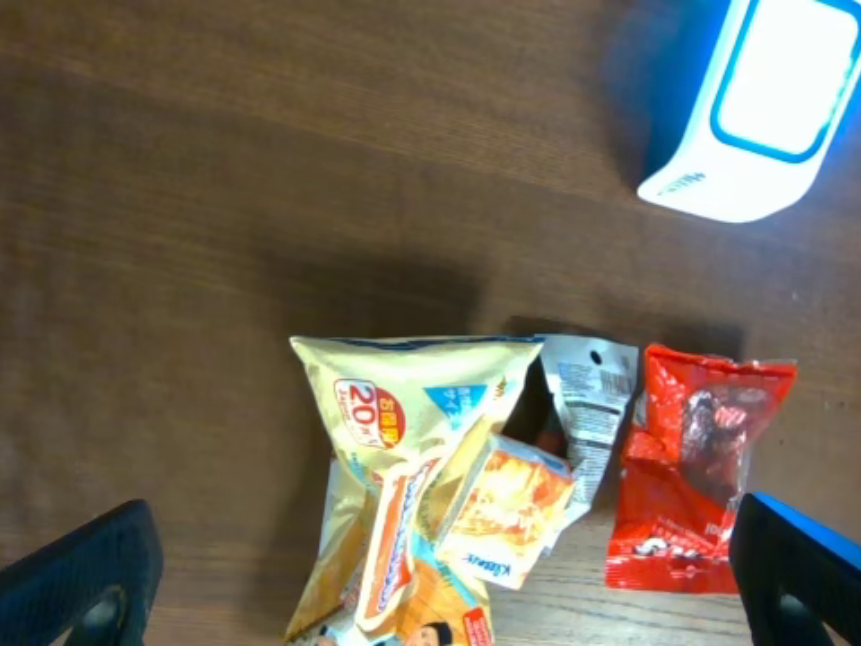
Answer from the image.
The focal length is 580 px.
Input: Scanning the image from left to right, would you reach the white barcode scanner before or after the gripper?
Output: After
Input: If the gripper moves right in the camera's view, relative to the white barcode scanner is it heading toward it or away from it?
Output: Toward it
